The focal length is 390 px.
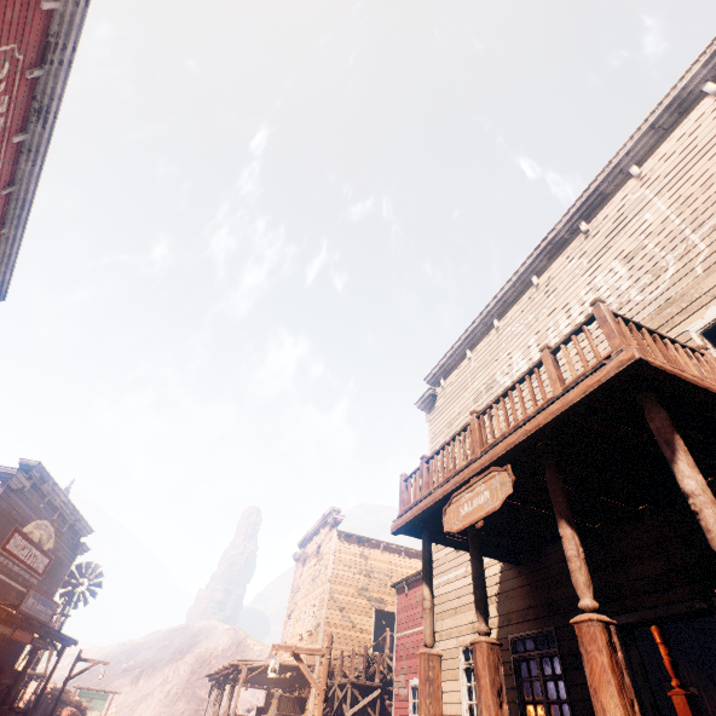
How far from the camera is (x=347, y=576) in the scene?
980 inches

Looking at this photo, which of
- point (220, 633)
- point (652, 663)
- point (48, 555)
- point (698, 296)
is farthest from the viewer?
point (220, 633)

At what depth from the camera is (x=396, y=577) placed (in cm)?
2600

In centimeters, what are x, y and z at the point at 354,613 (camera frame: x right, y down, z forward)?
(-13, 1545, 2374)

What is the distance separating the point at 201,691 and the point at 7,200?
217 feet

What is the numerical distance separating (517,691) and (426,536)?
3.57m

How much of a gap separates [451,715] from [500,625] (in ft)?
9.00

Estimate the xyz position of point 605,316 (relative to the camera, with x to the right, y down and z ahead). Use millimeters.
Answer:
(3170, -537, 4880)

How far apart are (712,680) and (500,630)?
9.17 meters

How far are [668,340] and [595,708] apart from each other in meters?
4.39

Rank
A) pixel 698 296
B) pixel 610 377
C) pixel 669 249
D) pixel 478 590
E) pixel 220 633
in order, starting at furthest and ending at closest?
pixel 220 633, pixel 669 249, pixel 698 296, pixel 478 590, pixel 610 377

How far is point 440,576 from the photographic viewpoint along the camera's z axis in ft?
38.6

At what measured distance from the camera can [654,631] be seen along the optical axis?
8.12 m

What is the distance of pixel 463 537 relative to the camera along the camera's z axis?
8.63m

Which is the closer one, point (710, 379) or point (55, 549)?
point (710, 379)

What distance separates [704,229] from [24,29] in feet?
48.1

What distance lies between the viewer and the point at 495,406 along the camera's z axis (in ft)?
21.6

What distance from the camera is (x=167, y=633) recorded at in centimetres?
7532

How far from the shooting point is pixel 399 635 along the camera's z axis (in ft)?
59.8

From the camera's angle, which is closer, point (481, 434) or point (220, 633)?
point (481, 434)

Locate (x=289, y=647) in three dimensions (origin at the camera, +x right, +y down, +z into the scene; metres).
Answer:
(-1.82, 7.82, 10.66)

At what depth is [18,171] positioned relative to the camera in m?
11.6

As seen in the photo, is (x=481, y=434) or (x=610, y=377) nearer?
(x=610, y=377)
